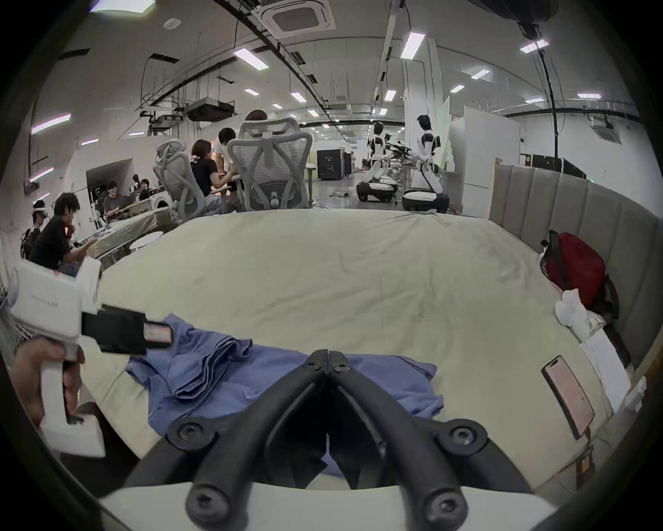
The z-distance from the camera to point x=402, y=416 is 5.2 centimeters.
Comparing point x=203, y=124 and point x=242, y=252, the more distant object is point x=203, y=124.
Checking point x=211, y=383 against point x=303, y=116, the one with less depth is point x=211, y=383.
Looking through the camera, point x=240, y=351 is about 21.0 centimeters away.
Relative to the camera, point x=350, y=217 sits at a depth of 88.6 centimeters.
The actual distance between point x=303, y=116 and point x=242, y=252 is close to 761.3 centimeters.
